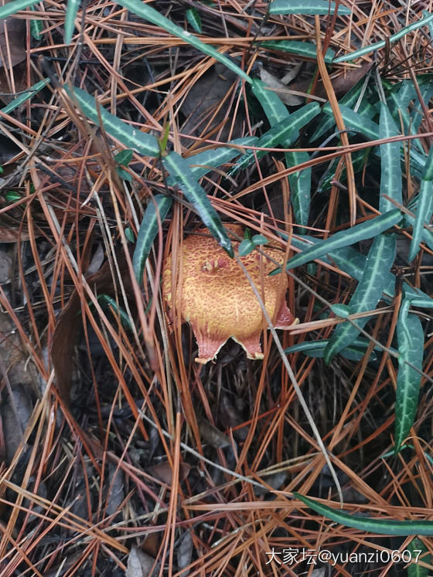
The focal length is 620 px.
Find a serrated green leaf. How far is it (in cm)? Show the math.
Position in the image: (407, 372)
Edge pixels: (397, 451), (409, 303)
Size in pixels = sqrt((409 - 397)**2 + (451 - 303)**2) = 148 px
Real size ~ 6.0 cm
Distance = focal length * real size / size in pixels = 620 * 6.0 / 148 = 25.1 cm
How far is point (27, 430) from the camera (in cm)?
29.5
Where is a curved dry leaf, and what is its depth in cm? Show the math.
Position in the image: (167, 472)
Edge pixels: (148, 472), (189, 472)
Size in pixels = 189 - 148 = 41 px
Real size ~ 1.9 cm
Distance = focal length * real size / size in pixels = 620 * 1.9 / 41 = 28.7 cm
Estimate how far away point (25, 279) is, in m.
0.30
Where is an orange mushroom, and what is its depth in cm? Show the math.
Position in the image: (226, 294)
Edge pixels: (170, 256), (288, 327)
Size in pixels = sqrt((288 - 170)**2 + (327 - 256)**2) = 138 px
Real size ~ 5.8 cm
Distance = focal length * real size / size in pixels = 620 * 5.8 / 138 = 26.1 cm
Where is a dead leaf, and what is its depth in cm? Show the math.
Position in the image: (74, 324)
Edge pixels: (59, 392), (119, 259)
Size in pixels = sqrt((119 - 59)**2 + (392 - 259)**2) = 146 px
Real size ~ 6.8 cm
Distance = focal length * real size / size in pixels = 620 * 6.8 / 146 = 28.9 cm
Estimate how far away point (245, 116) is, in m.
0.30
